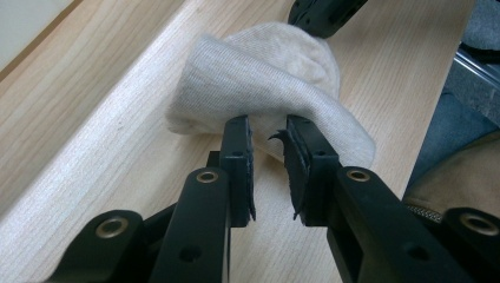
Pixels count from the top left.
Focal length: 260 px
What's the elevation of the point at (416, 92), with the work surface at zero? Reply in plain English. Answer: It's 0.0 cm up.
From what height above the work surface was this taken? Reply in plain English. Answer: It's 13.3 cm up.
